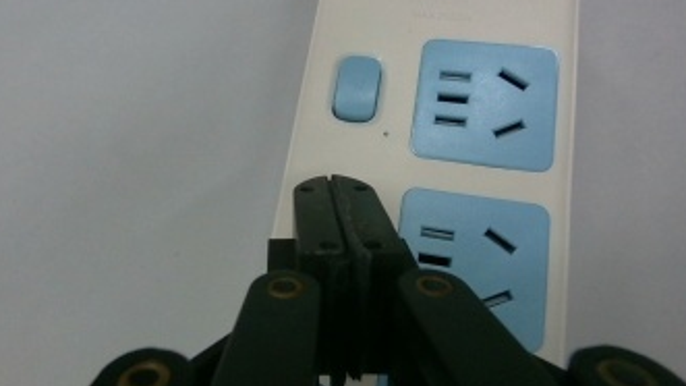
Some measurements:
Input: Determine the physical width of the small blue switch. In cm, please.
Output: 1.1 centimeters
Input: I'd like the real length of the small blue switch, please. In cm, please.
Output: 1.9 centimeters
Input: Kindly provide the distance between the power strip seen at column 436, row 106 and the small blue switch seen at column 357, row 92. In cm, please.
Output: 2.1 centimeters
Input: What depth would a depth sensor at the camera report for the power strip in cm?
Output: 11.7 centimeters
